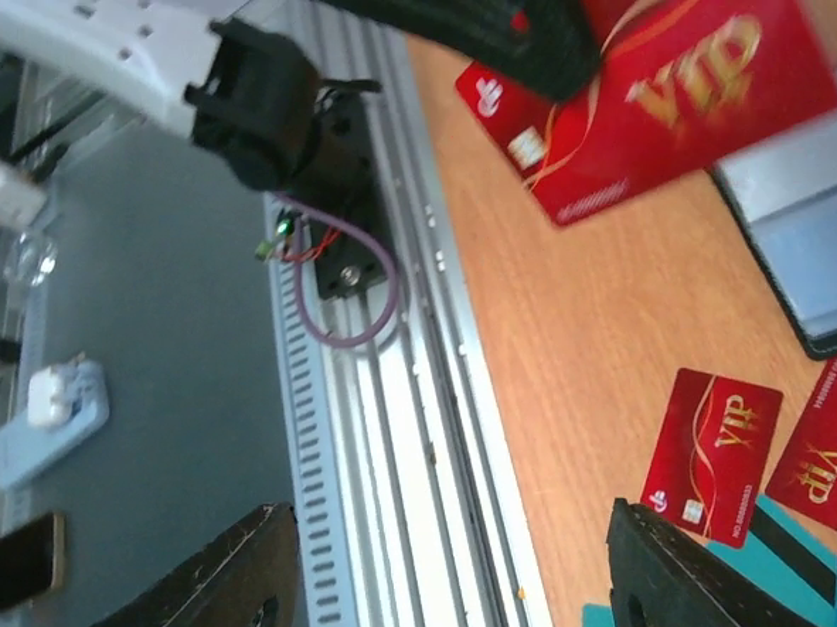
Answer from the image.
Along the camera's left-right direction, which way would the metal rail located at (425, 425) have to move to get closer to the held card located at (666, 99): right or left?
right

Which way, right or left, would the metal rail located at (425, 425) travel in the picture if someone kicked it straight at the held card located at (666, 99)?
right

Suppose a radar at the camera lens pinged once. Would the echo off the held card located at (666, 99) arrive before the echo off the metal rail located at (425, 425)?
yes

